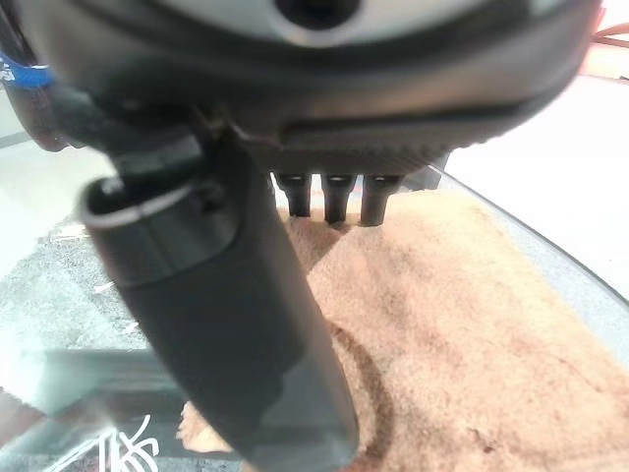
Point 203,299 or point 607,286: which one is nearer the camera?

Point 203,299.

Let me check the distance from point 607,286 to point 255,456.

approx 234 millimeters

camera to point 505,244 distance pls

Estimated at 180 millimeters.

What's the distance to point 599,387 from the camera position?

Estimated at 125 millimeters.

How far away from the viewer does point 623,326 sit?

166 millimeters, roughly.

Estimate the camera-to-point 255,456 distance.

Roughly 79 millimeters from the viewpoint.

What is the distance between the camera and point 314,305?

It's 79 millimeters away.

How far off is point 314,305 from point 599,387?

It's about 139 millimeters.

